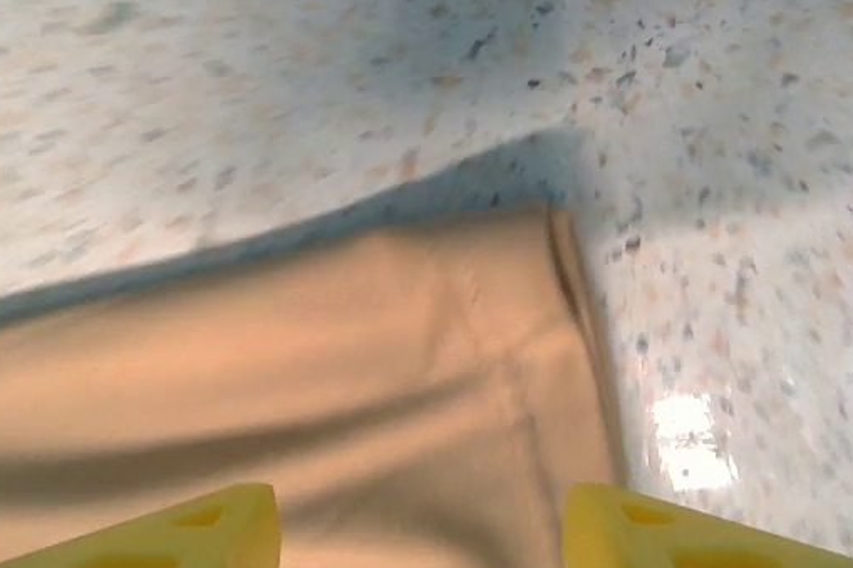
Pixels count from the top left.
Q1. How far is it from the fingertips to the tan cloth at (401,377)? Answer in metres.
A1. 0.042

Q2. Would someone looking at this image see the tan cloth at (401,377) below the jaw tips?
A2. no

